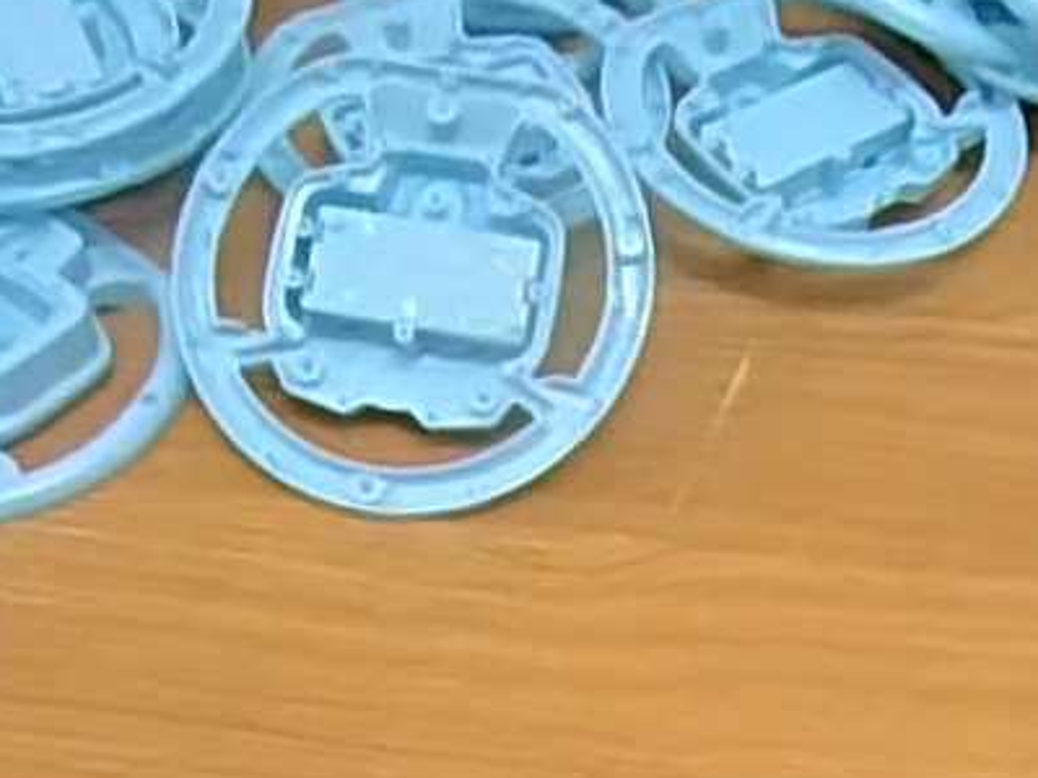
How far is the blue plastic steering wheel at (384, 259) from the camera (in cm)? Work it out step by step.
Edges: (168, 286), (657, 286)
Actual size ≈ 11.0 cm
Size in pixels = 657 - 168 = 489 px
Focal length ≈ 1750 px
Depth = focal length · actual size / size in pixels = 1750 · 11.0 / 489 = 39.4 cm
